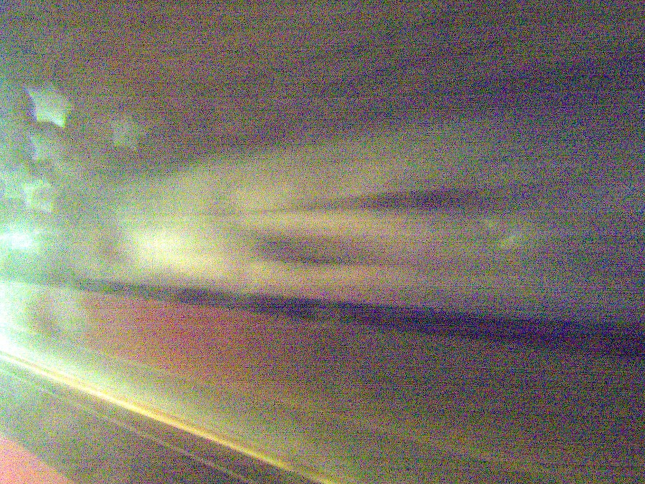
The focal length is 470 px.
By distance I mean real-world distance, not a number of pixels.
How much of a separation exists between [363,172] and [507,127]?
3.30ft

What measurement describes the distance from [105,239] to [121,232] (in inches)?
132

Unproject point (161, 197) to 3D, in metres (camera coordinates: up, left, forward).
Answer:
(0.47, 1.75, 4.97)

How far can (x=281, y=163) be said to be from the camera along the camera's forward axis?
400 cm

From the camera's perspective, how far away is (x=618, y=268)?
9.08 feet

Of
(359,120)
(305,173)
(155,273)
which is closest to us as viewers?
(359,120)

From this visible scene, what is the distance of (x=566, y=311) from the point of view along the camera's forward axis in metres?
2.95

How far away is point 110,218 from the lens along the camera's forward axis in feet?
144

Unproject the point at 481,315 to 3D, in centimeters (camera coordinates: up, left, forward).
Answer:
(-45, -99, 316)

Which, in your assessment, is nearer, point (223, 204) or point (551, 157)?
point (551, 157)

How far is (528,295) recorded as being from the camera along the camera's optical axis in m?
3.03

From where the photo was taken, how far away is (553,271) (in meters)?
2.95

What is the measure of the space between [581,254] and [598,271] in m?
0.12

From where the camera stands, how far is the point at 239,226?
4.33 metres

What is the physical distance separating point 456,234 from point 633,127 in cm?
107

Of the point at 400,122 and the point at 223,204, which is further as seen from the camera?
the point at 223,204

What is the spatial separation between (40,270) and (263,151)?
4.68 meters

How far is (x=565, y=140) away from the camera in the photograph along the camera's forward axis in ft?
9.37

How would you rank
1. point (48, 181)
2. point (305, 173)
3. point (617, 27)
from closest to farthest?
point (617, 27) → point (305, 173) → point (48, 181)

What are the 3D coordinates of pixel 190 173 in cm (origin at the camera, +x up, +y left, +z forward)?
(67, 134, 465)

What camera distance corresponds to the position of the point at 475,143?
313 centimetres

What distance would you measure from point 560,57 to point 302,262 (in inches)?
87.8

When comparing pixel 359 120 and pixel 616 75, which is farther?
pixel 359 120
